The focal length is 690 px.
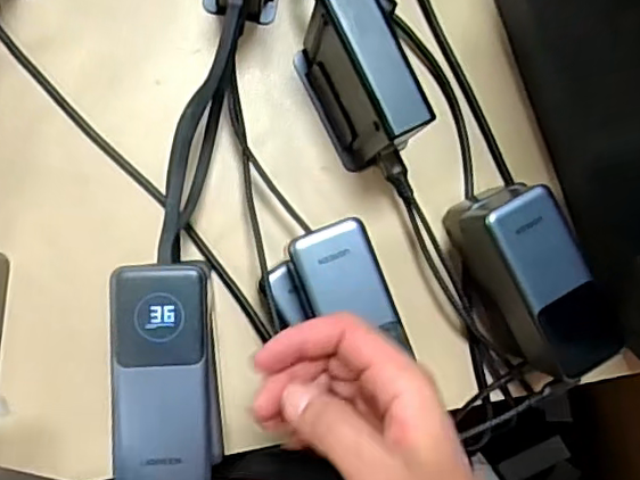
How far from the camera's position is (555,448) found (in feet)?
4.084

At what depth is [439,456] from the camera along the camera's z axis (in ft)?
0.935

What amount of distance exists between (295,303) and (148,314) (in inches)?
5.22

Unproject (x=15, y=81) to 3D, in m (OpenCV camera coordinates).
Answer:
(-0.231, -0.121, 0.522)

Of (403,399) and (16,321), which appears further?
(16,321)

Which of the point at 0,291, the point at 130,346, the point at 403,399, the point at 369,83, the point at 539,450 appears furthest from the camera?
the point at 539,450

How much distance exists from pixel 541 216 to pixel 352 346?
0.205 meters

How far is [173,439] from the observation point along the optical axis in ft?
1.264

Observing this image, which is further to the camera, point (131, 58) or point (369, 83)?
point (131, 58)

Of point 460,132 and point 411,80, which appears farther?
point 460,132

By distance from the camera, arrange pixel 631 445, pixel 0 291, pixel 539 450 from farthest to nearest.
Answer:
pixel 539 450
pixel 631 445
pixel 0 291

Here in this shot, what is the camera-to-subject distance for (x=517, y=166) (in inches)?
22.16

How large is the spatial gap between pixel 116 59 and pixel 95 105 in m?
0.041

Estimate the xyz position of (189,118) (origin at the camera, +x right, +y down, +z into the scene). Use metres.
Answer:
(-0.090, -0.084, 0.478)

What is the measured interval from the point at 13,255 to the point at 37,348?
0.073 m

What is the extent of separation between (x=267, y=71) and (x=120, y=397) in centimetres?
29.0

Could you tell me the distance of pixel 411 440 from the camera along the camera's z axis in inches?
11.32

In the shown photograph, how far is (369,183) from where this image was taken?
1.853ft

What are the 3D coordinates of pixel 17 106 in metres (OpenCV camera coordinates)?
(-0.230, -0.102, 0.522)

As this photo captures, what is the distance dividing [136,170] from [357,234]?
18.9 cm

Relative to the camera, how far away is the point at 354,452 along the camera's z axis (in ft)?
0.896

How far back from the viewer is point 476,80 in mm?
564

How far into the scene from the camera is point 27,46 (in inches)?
20.80
